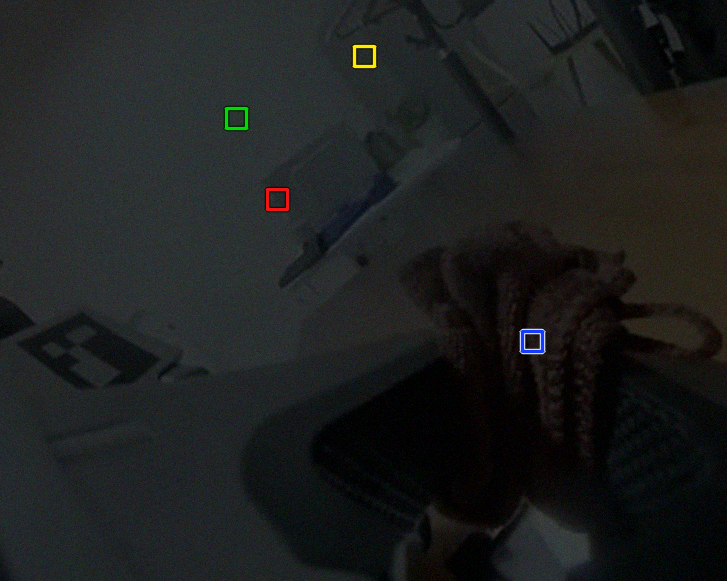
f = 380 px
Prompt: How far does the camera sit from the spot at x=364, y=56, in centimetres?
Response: around 151.9 cm

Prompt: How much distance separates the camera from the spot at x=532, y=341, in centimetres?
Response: around 7.1 cm

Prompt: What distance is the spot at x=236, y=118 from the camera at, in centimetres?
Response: around 212.0 cm

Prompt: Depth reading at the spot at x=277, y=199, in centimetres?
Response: around 121.7 cm

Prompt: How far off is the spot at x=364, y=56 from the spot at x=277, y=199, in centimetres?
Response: around 83.1 cm

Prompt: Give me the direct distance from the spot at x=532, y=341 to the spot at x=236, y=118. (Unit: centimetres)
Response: around 238.5 cm

